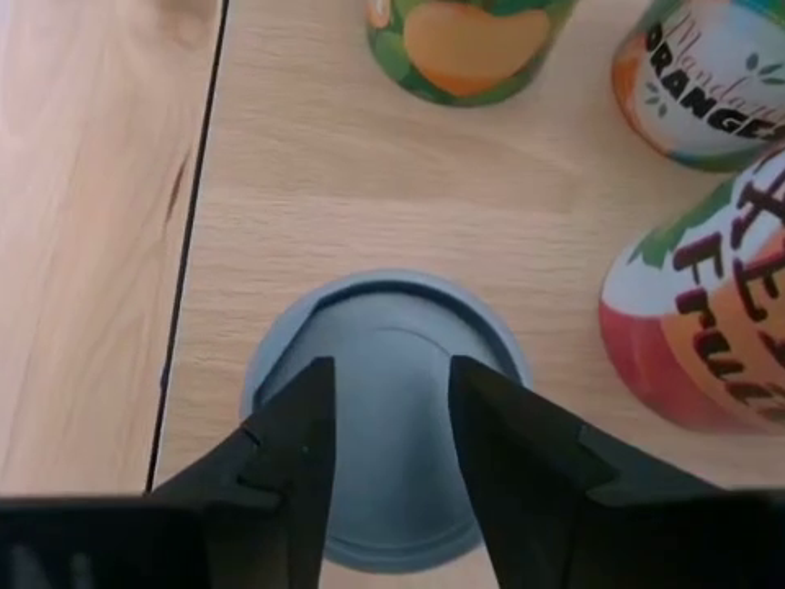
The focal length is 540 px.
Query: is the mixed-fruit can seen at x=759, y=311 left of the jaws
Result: No.
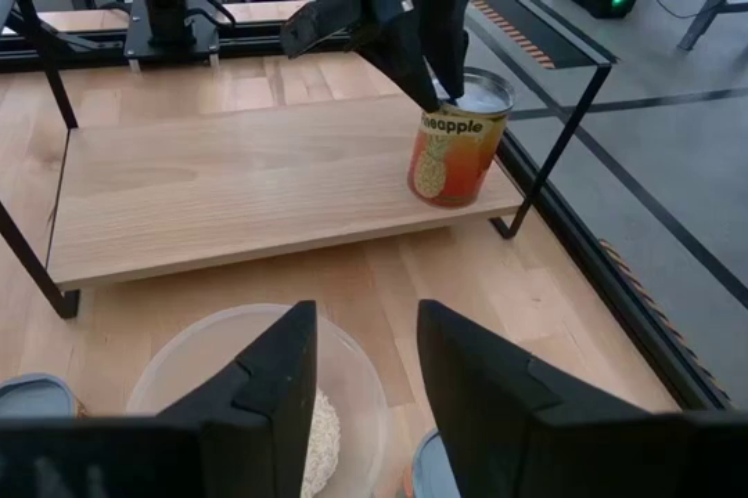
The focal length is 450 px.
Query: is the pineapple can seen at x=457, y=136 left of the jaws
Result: No.
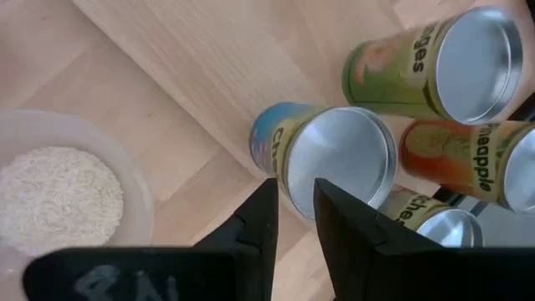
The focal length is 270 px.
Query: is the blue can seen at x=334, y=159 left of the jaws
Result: No.
